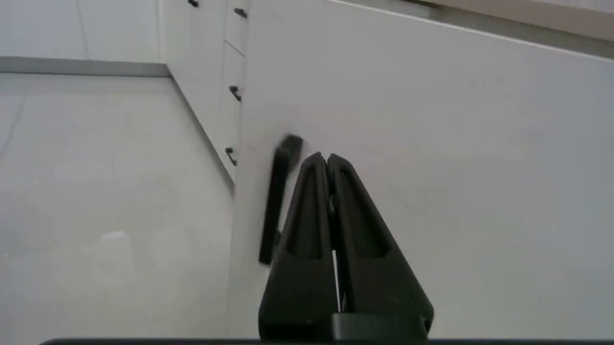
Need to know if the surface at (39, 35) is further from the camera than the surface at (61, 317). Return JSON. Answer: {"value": true}
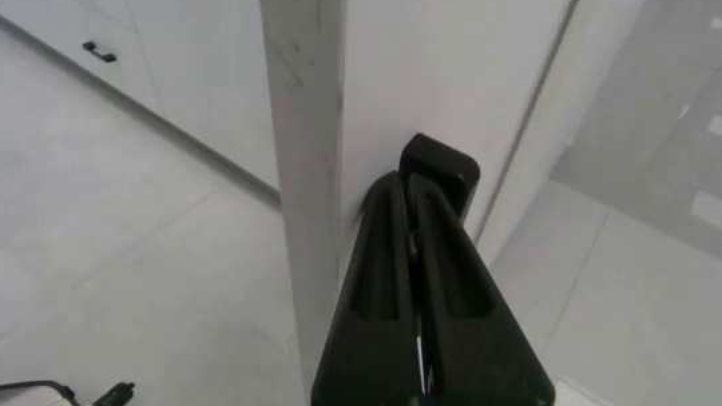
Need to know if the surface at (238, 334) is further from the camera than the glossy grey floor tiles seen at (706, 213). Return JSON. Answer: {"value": false}
